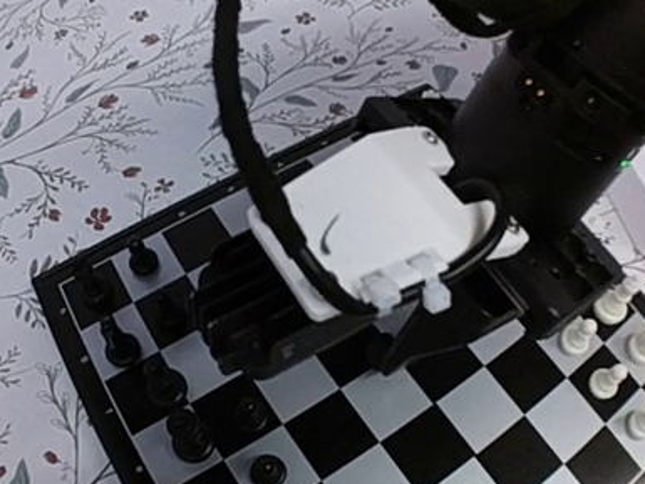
**Question:** How far back from the lens is the point at (292, 394), in meters? Reply in plain English.
**Answer:** Depth: 0.260 metres.

**Question:** Let me know the depth of the point at (322, 293). In meters, please. Reply in plain English.
**Answer:** Estimated at 0.139 metres.

**Question:** Work out how far the point at (587, 277) is from the camera's viewpoint. In meters, please. Reply in plain English.
**Answer:** Estimated at 0.183 metres.

**Question:** Estimate how far from the lens the point at (79, 242) is. In meters, please. Reply in plain English.
**Answer:** Its depth is about 0.321 metres.

**Question:** Of the two, the point at (635, 193) and the point at (139, 379), which is closest to the camera? Reply in plain English.
**Answer:** The point at (139, 379) is closer to the camera.

